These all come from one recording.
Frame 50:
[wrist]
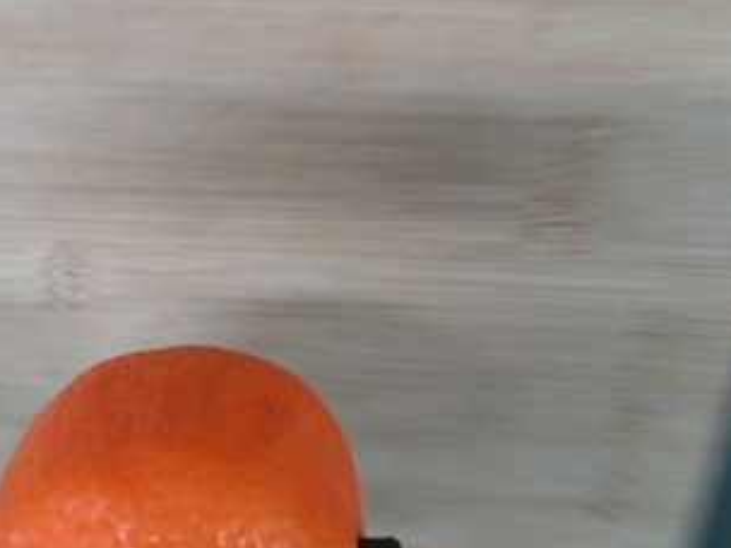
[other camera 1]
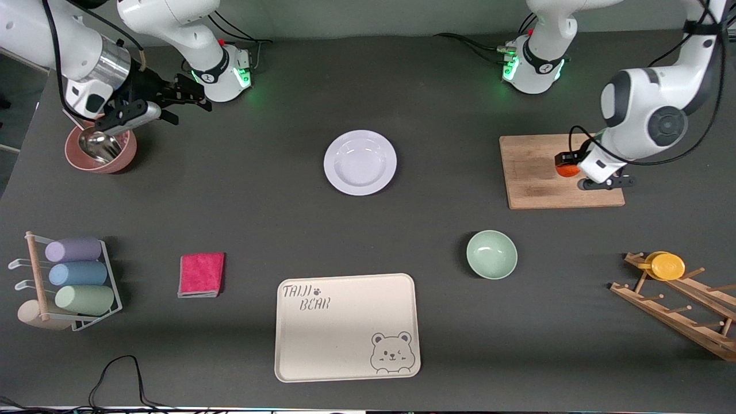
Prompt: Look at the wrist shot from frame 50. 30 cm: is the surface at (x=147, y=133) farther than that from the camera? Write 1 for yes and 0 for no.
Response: 0

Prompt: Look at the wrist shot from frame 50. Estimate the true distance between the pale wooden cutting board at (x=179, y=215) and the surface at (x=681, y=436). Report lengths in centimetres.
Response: 15.2

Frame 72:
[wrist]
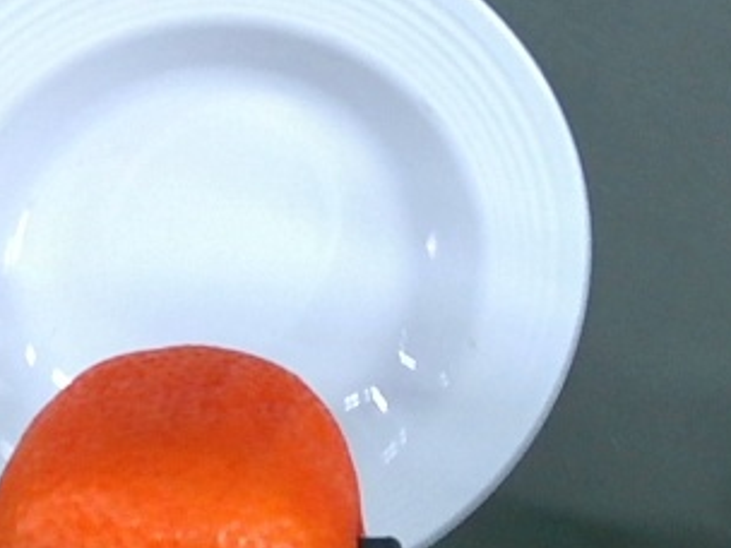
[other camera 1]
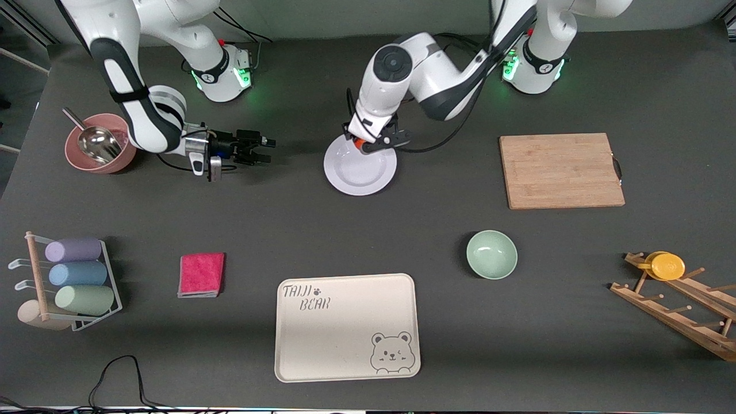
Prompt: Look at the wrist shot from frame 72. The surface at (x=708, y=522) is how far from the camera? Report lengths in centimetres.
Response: 37.7

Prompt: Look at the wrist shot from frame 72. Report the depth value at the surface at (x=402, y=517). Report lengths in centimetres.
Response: 30.5

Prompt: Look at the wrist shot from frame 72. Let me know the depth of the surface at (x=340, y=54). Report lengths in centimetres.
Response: 25.5

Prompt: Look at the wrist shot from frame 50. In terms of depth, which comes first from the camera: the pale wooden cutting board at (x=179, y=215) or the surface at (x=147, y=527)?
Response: surface at (x=147, y=527)

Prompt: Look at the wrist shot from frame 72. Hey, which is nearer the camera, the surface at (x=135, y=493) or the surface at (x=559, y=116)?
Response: surface at (x=135, y=493)

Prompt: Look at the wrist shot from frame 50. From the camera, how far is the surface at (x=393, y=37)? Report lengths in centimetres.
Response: 21.6

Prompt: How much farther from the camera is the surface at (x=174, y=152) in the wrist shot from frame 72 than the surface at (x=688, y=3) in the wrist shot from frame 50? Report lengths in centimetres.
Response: 4.3

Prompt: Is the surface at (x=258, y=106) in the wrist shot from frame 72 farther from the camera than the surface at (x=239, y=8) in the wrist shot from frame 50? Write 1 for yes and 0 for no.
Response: 1

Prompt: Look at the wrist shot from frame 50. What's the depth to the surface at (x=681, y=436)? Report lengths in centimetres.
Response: 27.3

